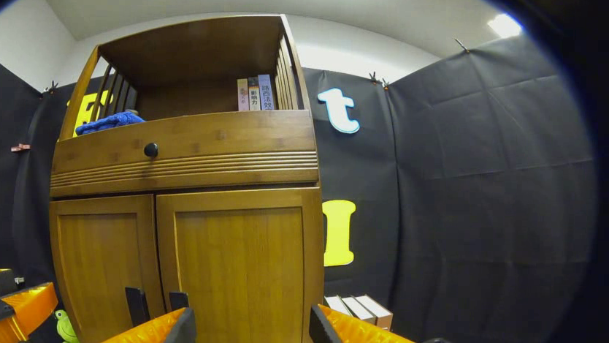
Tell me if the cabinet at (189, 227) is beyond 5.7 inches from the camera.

yes

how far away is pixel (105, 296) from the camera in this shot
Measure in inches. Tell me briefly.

From the viewpoint of this photo, pixel (105, 296) is 10.1 inches away.

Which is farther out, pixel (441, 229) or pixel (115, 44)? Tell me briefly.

Checking pixel (441, 229) against pixel (115, 44), the farther from the camera turns out to be pixel (441, 229).

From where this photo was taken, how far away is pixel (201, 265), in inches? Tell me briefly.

Measured from the camera, pixel (201, 265) is 12.6 inches away.

